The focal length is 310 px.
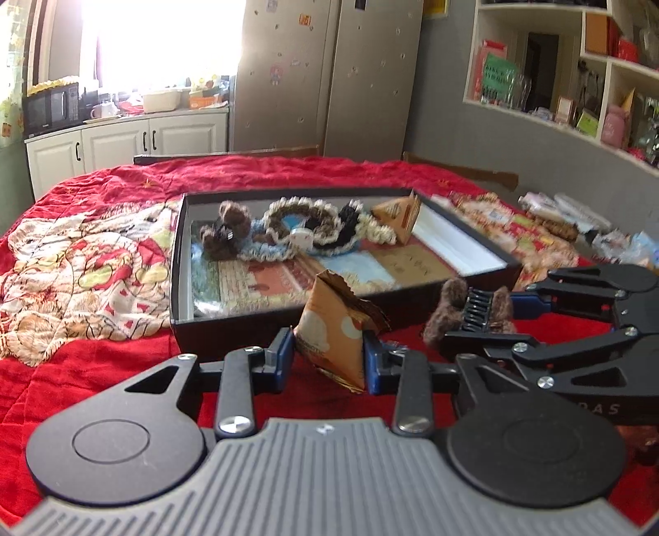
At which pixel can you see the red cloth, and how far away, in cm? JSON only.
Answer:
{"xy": [102, 363], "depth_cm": 16.3}

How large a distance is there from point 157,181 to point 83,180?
7.45 inches

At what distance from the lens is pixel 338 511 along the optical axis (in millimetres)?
37

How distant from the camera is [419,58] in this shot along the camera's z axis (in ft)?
4.564

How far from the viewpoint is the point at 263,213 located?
1.190 ft

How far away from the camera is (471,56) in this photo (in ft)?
3.557

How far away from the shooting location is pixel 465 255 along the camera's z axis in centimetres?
34.5

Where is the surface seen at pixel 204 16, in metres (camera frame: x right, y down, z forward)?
(-0.829, -1.667, 1.454)

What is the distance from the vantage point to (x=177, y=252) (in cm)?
23.3

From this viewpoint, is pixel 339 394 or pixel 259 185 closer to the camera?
pixel 339 394

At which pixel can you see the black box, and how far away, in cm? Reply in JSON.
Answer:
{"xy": [255, 326], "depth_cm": 17.8}

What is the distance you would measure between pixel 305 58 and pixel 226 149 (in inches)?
28.01

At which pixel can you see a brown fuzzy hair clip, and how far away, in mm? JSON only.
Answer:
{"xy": [454, 301], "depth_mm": 173}

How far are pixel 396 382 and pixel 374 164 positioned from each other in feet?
2.086

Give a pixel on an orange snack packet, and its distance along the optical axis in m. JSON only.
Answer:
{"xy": [334, 330], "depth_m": 0.139}

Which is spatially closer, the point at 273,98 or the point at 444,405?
the point at 444,405

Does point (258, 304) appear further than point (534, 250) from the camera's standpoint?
No

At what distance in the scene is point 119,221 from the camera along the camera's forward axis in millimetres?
332

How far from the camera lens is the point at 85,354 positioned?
164mm

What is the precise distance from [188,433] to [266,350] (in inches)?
2.44

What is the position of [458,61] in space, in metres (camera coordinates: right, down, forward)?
(0.649, -0.985, 1.169)
